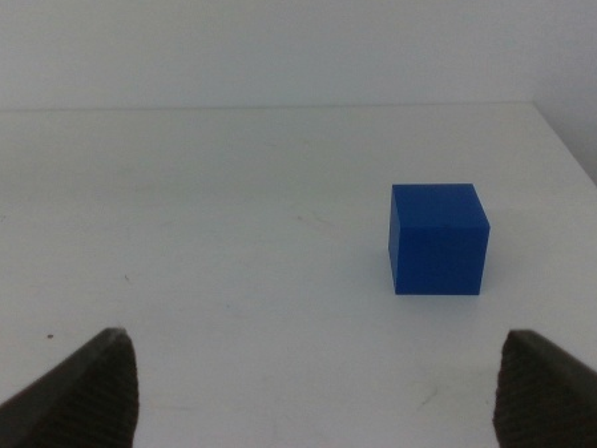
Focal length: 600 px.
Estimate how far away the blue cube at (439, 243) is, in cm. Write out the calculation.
Real size ≈ 7.0 cm
Edges: (439, 184), (439, 294)
Size in pixels = 294 - 184 = 110 px
Distance from the camera = focal length × real size / size in pixels = 600 × 7.0 / 110 = 38.2 cm
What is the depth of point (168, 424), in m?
0.302
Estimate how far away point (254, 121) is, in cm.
60.5
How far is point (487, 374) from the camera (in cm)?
32.2
